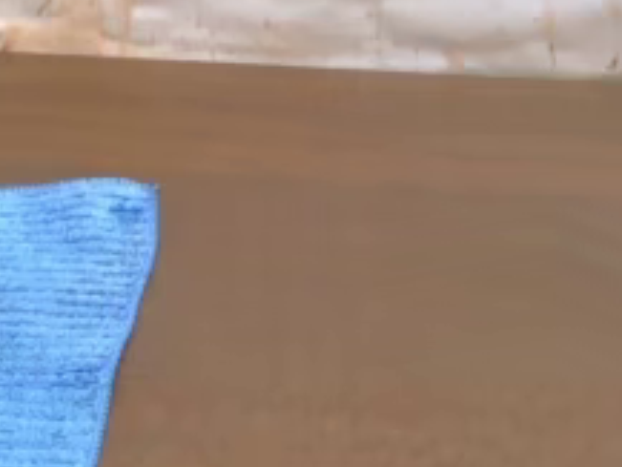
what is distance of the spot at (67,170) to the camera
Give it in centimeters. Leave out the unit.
48.0
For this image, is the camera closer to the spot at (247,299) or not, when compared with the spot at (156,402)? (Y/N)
N
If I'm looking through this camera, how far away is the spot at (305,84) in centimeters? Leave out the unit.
59.8
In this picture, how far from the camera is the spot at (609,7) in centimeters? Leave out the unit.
61.6
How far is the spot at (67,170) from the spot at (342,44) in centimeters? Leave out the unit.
22.4
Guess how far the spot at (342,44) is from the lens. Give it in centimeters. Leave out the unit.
61.9
